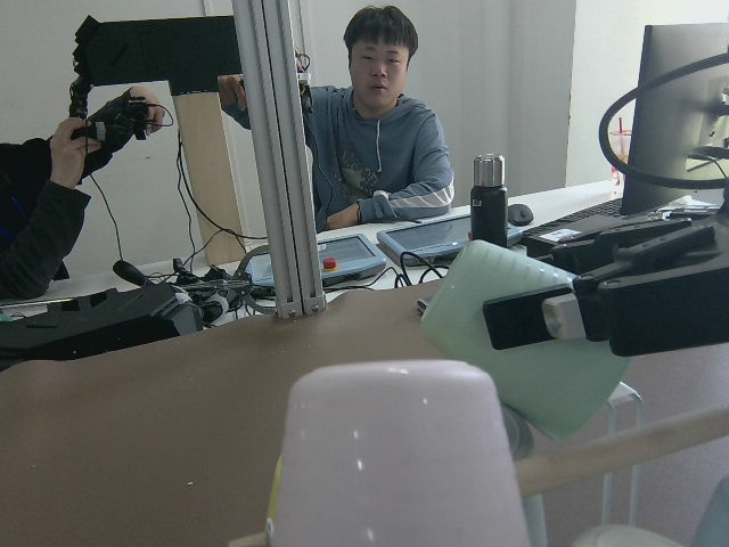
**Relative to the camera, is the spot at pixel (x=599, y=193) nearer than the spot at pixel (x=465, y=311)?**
no

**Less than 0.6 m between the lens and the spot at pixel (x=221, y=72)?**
no

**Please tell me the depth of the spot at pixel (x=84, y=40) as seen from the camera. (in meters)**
About 1.06 m.

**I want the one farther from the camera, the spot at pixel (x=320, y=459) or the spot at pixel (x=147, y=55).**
Probably the spot at pixel (x=147, y=55).

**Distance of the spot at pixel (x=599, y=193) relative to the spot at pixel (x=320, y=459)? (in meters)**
Around 1.64 m, point to point.

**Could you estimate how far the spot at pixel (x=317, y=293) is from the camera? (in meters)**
0.73 m from the camera.

